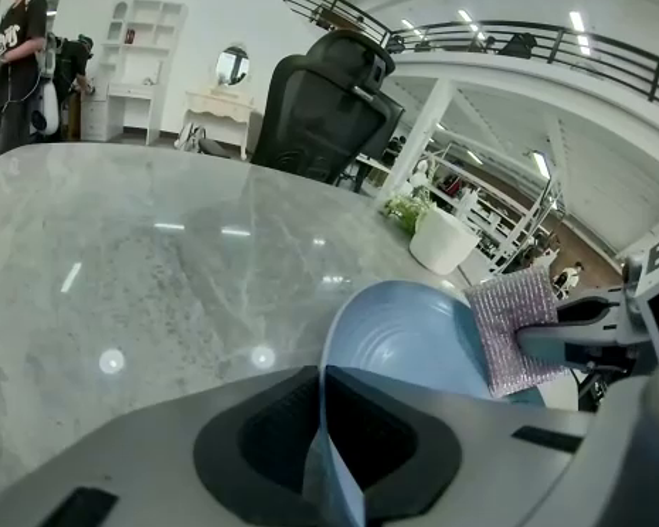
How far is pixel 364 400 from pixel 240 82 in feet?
11.979

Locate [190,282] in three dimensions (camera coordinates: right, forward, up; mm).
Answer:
(-109, 149, -15)

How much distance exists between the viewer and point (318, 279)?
21.6 cm

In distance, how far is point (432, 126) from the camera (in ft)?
9.076

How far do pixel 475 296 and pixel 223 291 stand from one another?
0.246 meters

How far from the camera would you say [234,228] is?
0.225 metres

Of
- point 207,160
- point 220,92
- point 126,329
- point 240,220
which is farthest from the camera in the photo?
point 220,92

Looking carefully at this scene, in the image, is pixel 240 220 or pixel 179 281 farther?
pixel 240 220

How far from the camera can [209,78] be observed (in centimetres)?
212.4

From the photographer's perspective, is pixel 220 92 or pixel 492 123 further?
pixel 492 123

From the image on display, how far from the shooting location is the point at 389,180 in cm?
333.6

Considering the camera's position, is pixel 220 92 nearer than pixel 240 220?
No

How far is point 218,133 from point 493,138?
501.5 centimetres

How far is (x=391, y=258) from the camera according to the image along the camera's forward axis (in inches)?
12.84

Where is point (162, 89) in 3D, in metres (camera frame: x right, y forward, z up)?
(-2.223, 1.923, 2.359)

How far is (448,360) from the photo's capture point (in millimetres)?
185

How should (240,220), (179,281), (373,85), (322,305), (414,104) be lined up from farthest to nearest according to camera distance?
(414,104)
(373,85)
(240,220)
(322,305)
(179,281)

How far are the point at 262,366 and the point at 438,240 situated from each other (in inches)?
12.33

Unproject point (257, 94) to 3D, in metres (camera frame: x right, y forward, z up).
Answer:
(-1.016, 2.504, 2.451)

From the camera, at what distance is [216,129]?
252.1 centimetres

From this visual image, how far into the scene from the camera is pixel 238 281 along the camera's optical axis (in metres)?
0.172

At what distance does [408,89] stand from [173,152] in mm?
5136

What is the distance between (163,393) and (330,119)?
0.790 meters
